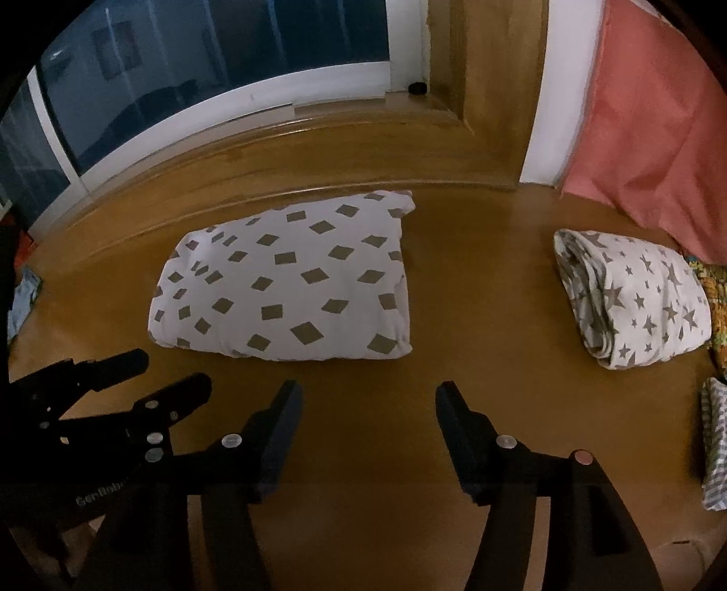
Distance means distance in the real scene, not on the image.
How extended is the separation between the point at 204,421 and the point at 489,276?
338 millimetres

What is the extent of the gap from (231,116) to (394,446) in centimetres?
58.6

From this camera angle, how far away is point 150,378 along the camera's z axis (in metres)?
0.252

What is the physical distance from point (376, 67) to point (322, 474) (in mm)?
593

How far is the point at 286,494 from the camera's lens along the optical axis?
192 millimetres

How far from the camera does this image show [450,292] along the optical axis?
28.4cm

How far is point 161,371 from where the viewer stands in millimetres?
256

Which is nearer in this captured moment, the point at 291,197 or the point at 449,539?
the point at 449,539

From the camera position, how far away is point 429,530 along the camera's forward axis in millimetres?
167

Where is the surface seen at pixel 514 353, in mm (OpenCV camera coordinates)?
(145, 44, 241)

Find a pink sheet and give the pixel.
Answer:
(644, 127)

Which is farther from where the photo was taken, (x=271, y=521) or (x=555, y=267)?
(x=555, y=267)

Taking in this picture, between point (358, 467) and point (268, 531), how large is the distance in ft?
0.344

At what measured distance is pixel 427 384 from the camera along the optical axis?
23.5cm

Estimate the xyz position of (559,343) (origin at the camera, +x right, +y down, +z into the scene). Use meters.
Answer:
(0.201, 0.036, 0.237)

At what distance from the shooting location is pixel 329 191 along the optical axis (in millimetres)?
400

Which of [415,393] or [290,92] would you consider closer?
[415,393]

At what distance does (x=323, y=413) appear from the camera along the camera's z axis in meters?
0.228
